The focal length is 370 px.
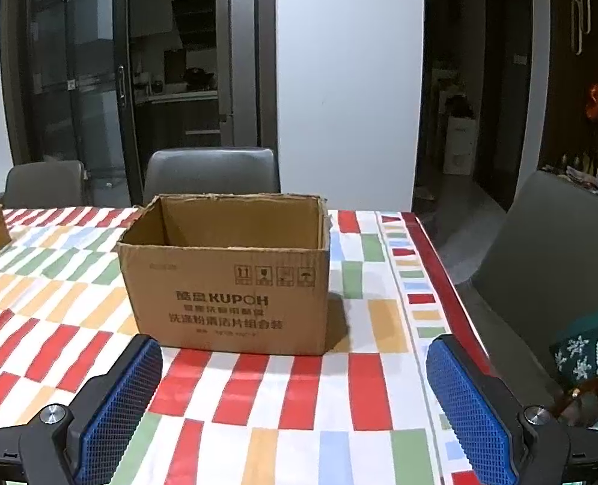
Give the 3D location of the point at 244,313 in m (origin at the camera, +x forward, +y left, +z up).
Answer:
(0.402, 0.060, -0.078)

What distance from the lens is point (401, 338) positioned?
45.7 centimetres

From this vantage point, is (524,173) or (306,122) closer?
(306,122)

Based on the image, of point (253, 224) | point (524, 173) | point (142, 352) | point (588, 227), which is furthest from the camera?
point (524, 173)

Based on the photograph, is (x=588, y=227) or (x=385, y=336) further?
(x=588, y=227)

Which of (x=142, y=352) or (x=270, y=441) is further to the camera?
(x=270, y=441)

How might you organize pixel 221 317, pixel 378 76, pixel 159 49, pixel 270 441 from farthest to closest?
pixel 159 49 → pixel 378 76 → pixel 221 317 → pixel 270 441

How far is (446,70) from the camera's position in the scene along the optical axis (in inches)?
134.68

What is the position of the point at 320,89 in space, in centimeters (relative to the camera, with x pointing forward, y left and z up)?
(141.0, -8.9, 61.7)

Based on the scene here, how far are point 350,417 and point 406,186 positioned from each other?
1361mm

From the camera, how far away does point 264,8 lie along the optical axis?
4.138ft

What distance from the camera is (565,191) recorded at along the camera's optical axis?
66.1cm

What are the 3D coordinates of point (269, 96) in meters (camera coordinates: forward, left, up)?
(1.437, 0.120, 0.600)

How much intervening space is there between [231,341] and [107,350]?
171 millimetres

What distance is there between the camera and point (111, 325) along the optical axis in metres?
0.471

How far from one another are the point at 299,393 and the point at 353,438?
0.081m

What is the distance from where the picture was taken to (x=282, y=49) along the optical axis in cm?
134.2

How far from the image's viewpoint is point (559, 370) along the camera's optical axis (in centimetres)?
51.5

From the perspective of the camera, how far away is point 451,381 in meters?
0.098

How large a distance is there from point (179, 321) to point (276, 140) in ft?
4.033

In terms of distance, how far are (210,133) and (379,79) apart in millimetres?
2460

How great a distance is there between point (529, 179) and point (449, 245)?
4.899 feet

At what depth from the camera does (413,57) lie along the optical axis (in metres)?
1.313
